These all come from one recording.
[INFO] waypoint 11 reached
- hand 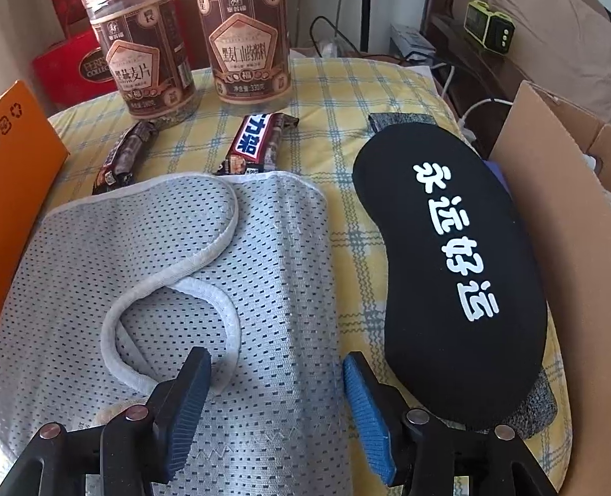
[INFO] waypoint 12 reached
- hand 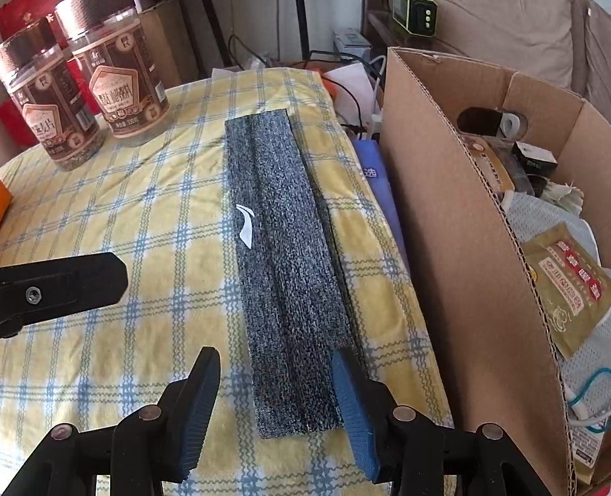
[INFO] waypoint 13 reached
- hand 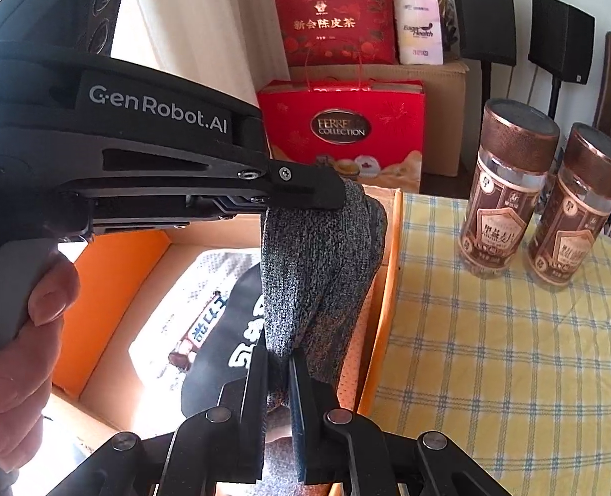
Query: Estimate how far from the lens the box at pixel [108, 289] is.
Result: 292 mm
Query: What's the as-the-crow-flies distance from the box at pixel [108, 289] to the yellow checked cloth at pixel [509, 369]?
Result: 409 mm
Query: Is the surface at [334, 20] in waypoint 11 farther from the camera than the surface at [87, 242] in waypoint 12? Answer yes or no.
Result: Yes
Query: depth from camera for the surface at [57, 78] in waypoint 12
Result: 177 mm
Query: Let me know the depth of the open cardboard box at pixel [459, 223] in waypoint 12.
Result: 133 mm
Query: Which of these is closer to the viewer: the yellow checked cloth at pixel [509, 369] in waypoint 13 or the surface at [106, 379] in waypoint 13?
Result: The yellow checked cloth at pixel [509, 369] in waypoint 13
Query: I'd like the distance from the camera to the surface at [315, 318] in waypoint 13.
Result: 130 mm
